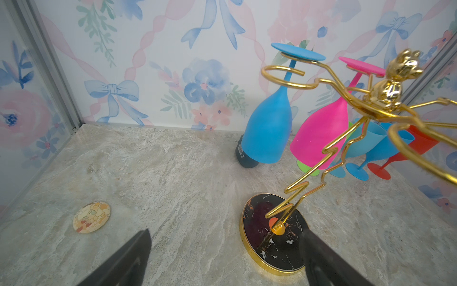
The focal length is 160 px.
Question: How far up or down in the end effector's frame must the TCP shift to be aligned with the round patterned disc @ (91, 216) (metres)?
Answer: The gripper's vertical error to the round patterned disc @ (91, 216), expressed in its own frame, is 0.158 m down.

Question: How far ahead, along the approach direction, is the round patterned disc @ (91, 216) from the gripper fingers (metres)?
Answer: Moving straight along its axis, the tool tip reaches the level of the round patterned disc @ (91, 216) after 0.159 m.

